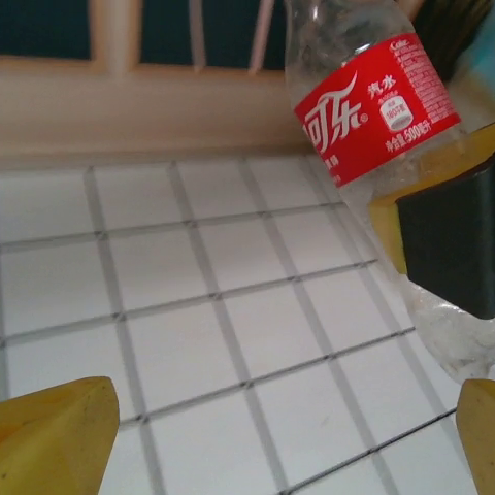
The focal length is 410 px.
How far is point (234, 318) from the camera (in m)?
0.43
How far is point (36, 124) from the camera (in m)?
0.46
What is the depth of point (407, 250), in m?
0.16
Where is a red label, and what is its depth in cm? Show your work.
Location: (385, 102)
Opposite edges: (311, 142), (436, 73)
Apparent span = sqrt((436 - 311)^2 + (142 - 73)^2) = 143 px
Real span ≈ 6.1 cm
Distance = focal length * real span / apparent span = 410 * 6.1 / 143 = 17.5 cm
